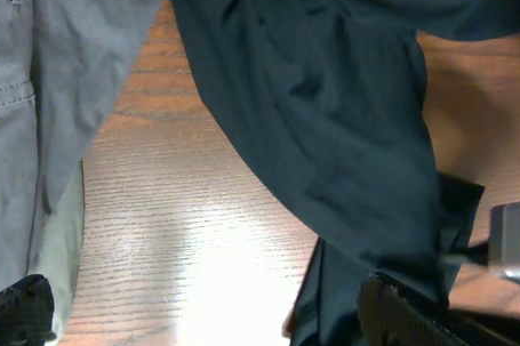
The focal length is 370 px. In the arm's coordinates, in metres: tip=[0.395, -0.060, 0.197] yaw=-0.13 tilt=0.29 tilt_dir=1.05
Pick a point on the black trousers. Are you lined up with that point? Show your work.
Black trousers: at (319, 104)
Spot straight below the gripper: (176, 155)
Gap right in the image ~ 0.112 m
Gap up in the image ~ 0.042 m
Image right, in the arm's axes = (cos(yaw), sin(yaw)) = (cos(-0.13), sin(-0.13)) = (0.992, -0.130)
Image up, in the arm's axes = (-sin(yaw), cos(yaw)) = (0.130, 0.992)
Move = gap right * image right + gap up * image up = 0.112 * (0.992, -0.130) + 0.042 * (0.130, 0.992) = (0.117, 0.027) m
New position = tip + move = (0.395, -0.060) + (0.117, 0.027) = (0.512, -0.033) m
Length of the move = sqrt(0.117**2 + 0.027**2) = 0.120 m
Lined up (within 0.02 m)? 0.120 >= 0.02, so no
